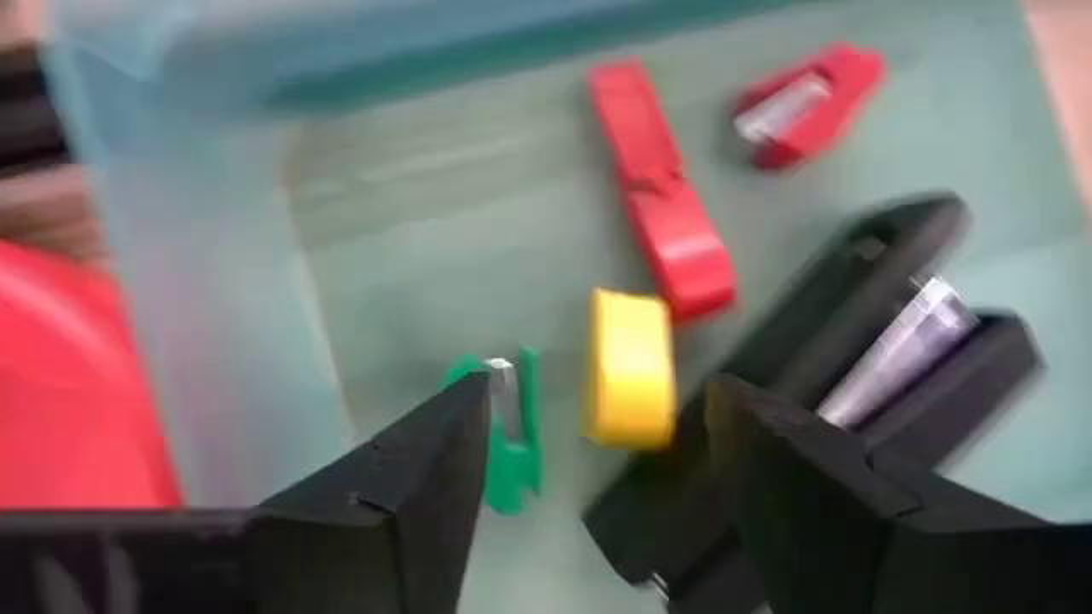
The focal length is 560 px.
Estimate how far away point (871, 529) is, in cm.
6.0
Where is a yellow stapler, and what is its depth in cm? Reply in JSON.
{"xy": [628, 367], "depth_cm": 13.0}
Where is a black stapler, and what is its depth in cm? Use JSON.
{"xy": [819, 367], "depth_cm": 12.9}
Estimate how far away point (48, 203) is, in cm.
13.8
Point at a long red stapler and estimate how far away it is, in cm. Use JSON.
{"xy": [657, 191], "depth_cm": 14.9}
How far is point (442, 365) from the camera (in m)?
0.151
